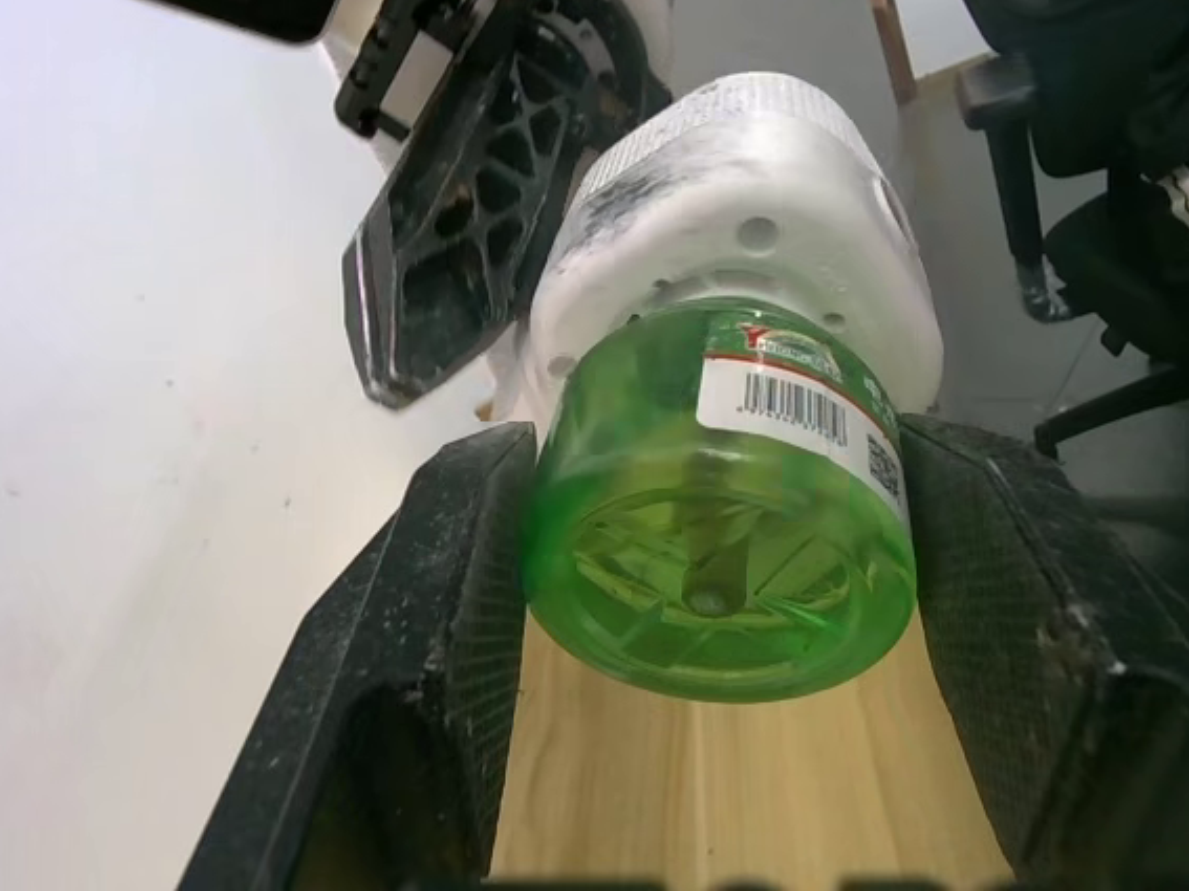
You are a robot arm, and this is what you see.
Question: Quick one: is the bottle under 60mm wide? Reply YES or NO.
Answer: YES

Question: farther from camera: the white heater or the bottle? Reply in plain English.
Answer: I'd go with the white heater.

